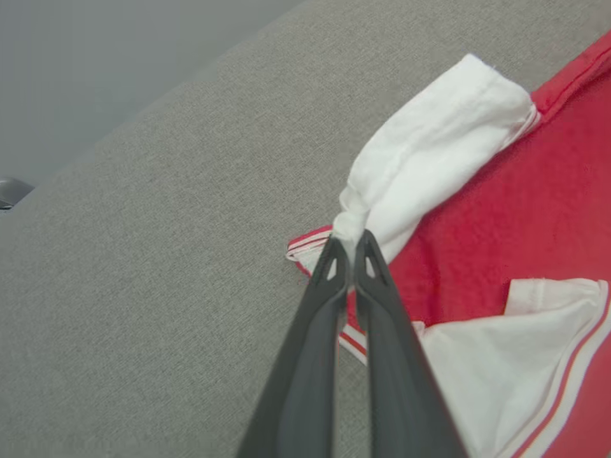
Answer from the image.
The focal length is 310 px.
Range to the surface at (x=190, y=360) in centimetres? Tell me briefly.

Roughly 21.9 cm from the viewpoint.

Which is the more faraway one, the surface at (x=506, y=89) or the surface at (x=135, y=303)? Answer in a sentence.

The farther one is the surface at (x=135, y=303).

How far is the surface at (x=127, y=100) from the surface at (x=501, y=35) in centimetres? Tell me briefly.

55.0 cm

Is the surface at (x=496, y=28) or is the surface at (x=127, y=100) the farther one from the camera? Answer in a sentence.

My answer is the surface at (x=127, y=100).

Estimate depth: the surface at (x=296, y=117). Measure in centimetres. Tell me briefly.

Roughly 26.3 cm.

